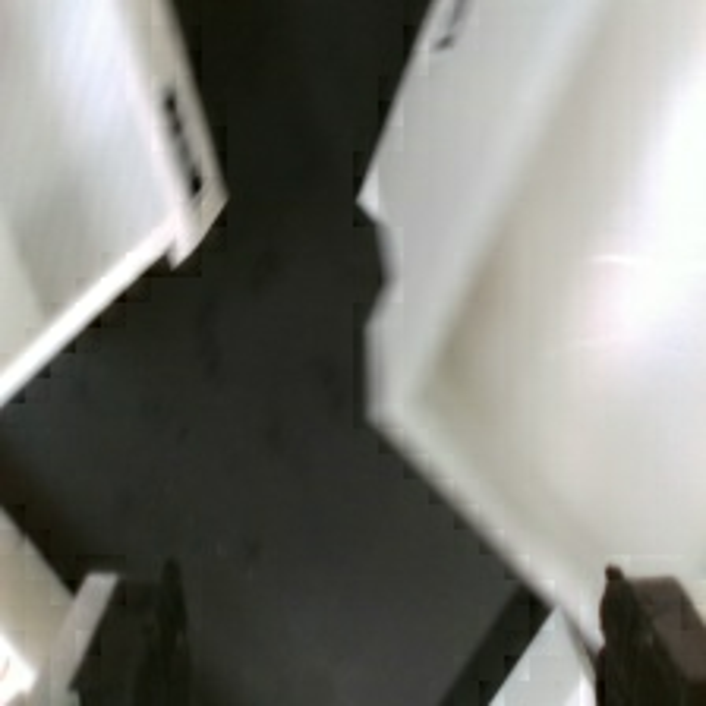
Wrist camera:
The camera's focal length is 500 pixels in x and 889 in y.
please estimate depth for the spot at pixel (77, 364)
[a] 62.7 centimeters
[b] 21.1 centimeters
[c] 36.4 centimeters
[b] 21.1 centimeters
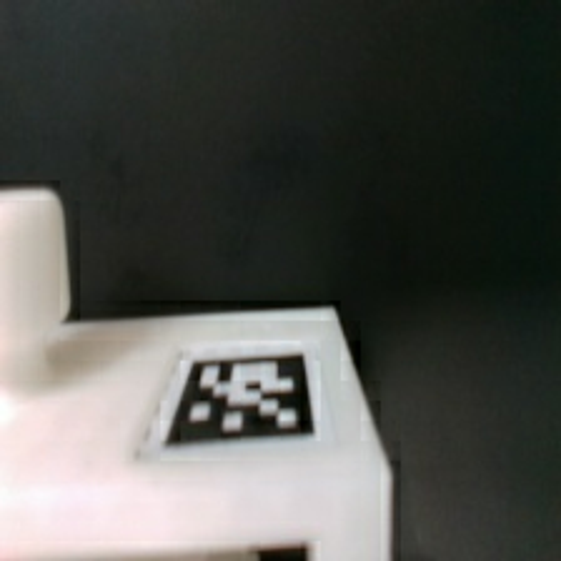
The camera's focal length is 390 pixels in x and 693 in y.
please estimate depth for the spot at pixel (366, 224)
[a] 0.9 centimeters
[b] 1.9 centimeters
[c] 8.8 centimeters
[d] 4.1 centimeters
[c] 8.8 centimeters
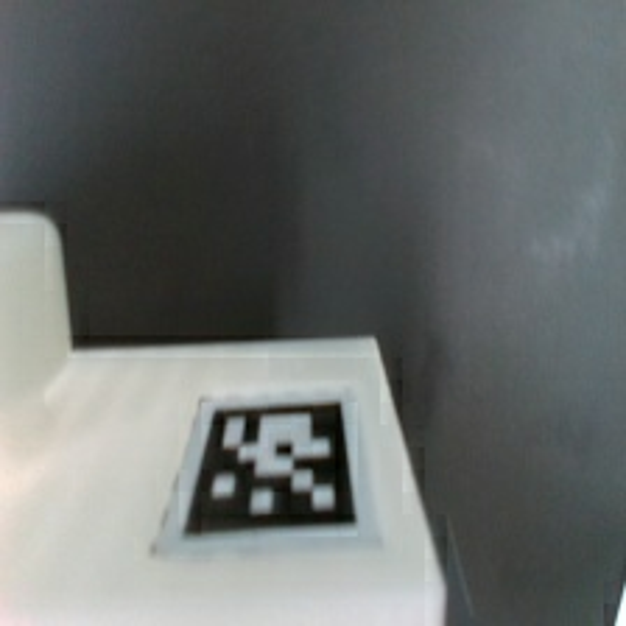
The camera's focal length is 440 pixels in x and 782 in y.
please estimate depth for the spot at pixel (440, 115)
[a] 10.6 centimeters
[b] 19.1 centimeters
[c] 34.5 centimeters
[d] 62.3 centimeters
[a] 10.6 centimeters
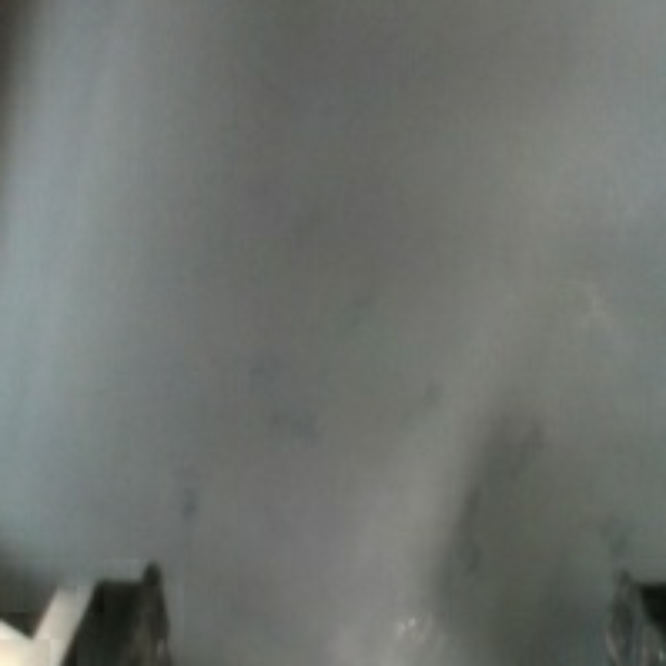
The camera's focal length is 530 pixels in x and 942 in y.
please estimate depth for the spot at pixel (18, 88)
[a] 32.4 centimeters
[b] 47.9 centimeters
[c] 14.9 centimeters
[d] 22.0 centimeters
[c] 14.9 centimeters
